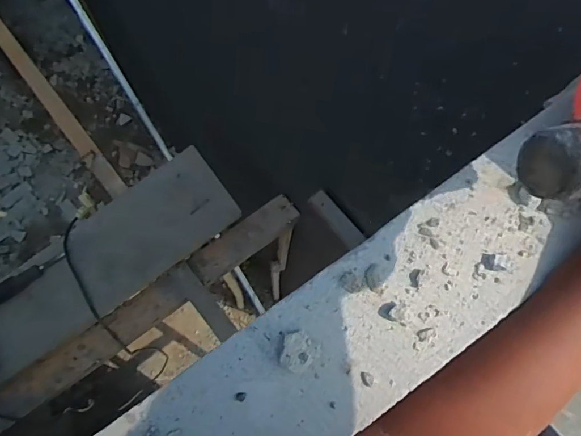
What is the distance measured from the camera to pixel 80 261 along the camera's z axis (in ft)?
4.579

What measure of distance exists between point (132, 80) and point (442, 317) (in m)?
2.683

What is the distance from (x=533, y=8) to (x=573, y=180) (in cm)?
33.2

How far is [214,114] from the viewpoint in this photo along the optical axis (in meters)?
1.343

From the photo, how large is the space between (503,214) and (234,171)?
1.191 metres

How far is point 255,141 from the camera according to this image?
4.808 feet

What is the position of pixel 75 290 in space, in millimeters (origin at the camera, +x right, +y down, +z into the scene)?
(-681, 229, 1383)

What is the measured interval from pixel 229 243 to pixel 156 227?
0.808 feet

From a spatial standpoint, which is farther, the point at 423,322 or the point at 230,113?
the point at 230,113

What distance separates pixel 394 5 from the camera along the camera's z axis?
0.624 meters

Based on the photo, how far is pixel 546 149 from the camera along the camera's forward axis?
223mm

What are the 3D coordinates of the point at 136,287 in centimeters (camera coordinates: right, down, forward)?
(-49.6, 22.4, 142.2)

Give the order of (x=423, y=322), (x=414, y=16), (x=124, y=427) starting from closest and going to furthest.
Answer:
(x=124, y=427)
(x=423, y=322)
(x=414, y=16)

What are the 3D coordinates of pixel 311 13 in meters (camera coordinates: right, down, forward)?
(0.034, -0.345, 0.782)

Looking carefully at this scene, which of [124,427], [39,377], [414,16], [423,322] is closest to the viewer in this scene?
[124,427]

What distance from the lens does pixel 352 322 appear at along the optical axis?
319 millimetres

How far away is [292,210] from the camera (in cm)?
158.9

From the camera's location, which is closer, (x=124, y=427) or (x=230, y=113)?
(x=124, y=427)

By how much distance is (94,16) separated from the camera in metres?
2.443

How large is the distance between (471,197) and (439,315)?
0.303 feet

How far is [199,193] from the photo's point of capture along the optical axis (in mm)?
1461

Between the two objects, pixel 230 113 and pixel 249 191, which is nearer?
pixel 230 113

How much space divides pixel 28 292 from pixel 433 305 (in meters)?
1.374
